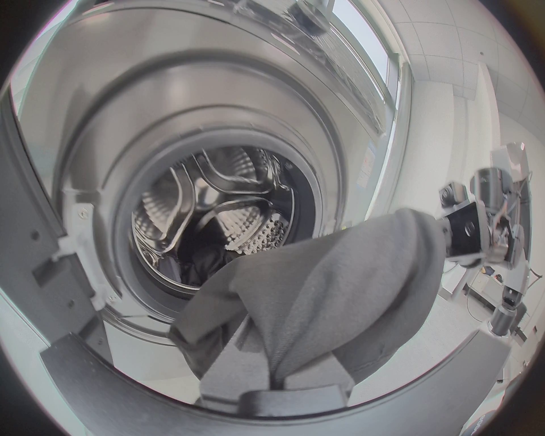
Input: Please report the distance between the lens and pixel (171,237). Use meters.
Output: around 0.406 m
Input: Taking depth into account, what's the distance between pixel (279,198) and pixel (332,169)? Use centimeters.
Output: around 28.8 cm
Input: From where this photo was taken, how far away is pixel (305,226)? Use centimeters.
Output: around 29.9 cm
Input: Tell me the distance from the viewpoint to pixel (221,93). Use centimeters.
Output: around 11.0 cm
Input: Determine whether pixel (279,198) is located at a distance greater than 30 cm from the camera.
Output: yep
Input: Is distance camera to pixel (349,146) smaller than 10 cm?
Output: nope
